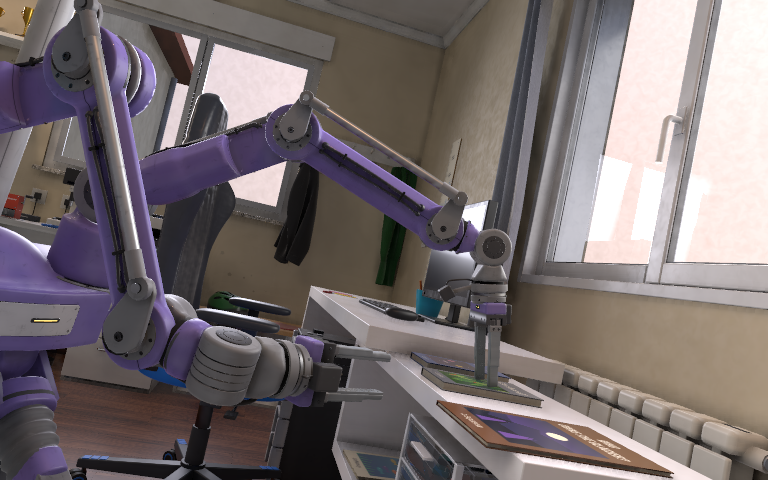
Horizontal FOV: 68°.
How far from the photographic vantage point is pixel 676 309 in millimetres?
1263

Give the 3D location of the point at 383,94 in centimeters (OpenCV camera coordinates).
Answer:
(-0.3, -99.5, 390.7)

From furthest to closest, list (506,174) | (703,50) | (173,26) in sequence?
(173,26) → (506,174) → (703,50)

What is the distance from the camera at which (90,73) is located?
64.8 cm

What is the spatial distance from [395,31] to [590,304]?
2878 mm

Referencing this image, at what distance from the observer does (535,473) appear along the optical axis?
0.629 metres

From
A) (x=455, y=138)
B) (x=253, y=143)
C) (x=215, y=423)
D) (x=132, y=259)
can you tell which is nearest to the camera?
(x=132, y=259)

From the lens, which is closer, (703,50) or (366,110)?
(703,50)

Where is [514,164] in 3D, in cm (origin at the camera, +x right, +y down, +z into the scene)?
(48.4, -28.0, 212.2)

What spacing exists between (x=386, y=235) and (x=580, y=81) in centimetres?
193.9

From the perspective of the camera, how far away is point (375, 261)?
3869 mm

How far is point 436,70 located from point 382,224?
114.6 cm

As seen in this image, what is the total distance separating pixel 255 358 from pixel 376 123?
3386 millimetres

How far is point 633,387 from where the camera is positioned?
134.1 centimetres

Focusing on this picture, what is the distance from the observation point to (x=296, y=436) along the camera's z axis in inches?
86.65

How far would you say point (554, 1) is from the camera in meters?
2.321

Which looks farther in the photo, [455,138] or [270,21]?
[270,21]

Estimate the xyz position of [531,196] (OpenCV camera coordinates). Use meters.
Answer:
(0.546, -0.161, 2.114)

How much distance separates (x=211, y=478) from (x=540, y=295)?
1.205 m

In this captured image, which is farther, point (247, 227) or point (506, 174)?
point (247, 227)

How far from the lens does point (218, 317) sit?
1566mm

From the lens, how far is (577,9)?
2102 millimetres

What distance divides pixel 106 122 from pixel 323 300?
1.703 m
